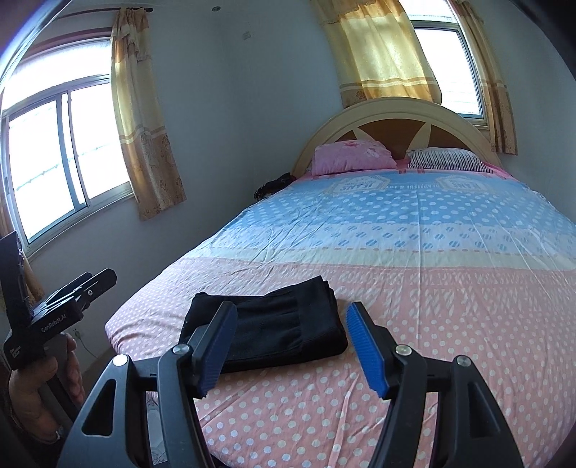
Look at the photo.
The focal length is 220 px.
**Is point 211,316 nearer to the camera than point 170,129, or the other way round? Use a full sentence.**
Between point 170,129 and point 211,316, the lens is nearest to point 211,316.

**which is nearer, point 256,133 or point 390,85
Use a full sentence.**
In the depth comparison of point 256,133 and point 390,85, the closer one is point 390,85.

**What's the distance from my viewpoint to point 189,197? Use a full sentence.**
The camera sees point 189,197 at a depth of 1.54 metres.

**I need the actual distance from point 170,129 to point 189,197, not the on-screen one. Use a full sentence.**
The real-world distance between point 170,129 and point 189,197 is approximately 0.57 metres.

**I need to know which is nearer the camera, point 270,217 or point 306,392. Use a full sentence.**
Of the two, point 270,217 and point 306,392, the one nearest the camera is point 306,392.

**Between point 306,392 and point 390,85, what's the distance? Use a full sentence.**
Point 306,392 and point 390,85 sit about 1.99 metres from each other.

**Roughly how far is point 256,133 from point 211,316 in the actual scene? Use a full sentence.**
The distance separating point 256,133 and point 211,316 is roughly 2.07 metres.

